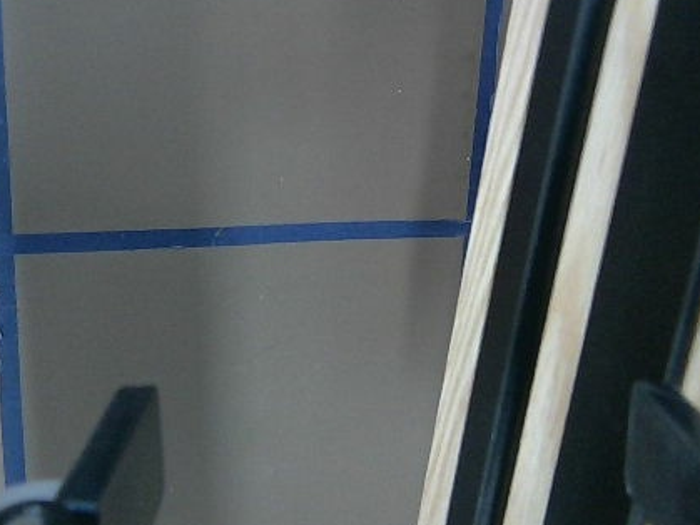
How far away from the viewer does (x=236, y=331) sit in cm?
40.7

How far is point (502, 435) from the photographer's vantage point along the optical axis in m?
0.16

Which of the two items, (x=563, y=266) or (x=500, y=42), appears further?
(x=500, y=42)

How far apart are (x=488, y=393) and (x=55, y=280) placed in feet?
0.88

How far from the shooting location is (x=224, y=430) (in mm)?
422

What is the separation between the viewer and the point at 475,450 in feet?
0.56

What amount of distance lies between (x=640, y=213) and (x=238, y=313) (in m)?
0.28

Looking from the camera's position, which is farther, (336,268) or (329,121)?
(336,268)

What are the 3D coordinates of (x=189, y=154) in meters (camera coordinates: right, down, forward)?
(-0.077, -0.052, 0.372)

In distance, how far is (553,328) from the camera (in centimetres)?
19.0

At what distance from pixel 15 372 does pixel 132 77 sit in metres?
0.15

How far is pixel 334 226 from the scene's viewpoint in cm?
40.5

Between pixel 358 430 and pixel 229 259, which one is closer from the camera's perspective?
pixel 229 259

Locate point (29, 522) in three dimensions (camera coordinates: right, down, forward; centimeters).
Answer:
(-4.0, 3.3, 10.0)

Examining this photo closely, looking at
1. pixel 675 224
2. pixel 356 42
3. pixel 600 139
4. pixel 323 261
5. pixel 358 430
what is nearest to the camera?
pixel 675 224

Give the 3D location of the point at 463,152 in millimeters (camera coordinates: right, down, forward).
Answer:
(60, -58, 413)

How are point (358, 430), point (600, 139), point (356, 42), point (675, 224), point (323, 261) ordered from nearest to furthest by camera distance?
point (675, 224) < point (600, 139) < point (356, 42) < point (323, 261) < point (358, 430)

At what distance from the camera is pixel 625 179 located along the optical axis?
0.16 metres

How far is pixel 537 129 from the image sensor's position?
14.5cm

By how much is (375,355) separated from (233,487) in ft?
0.35

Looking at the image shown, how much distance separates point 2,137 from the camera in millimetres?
345

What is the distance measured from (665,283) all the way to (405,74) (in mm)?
262

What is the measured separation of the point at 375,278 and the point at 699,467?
305 millimetres
